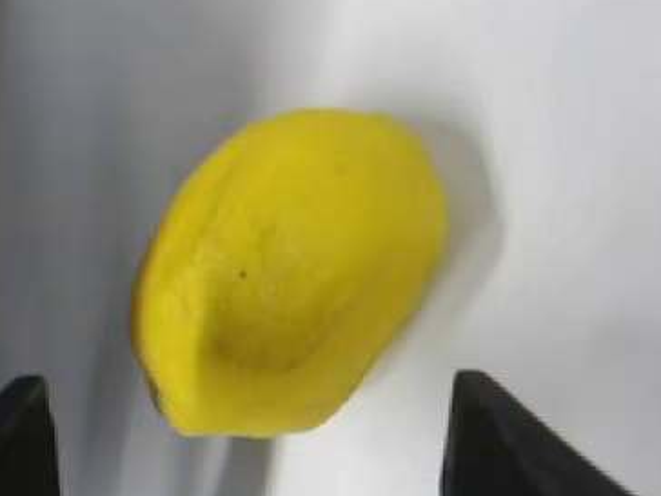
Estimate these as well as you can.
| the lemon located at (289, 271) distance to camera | 141 millimeters |
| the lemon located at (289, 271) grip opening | 65 millimeters |
